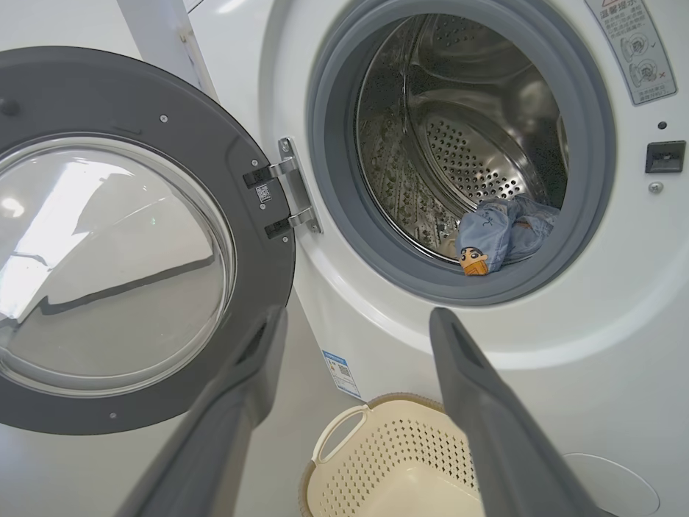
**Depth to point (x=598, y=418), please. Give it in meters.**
0.356

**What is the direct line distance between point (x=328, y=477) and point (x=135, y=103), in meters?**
0.512

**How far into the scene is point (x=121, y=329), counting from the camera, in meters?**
0.420

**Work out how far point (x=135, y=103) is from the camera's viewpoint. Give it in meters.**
0.376

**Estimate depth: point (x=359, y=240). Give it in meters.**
0.484

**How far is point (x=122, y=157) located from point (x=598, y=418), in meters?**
0.563

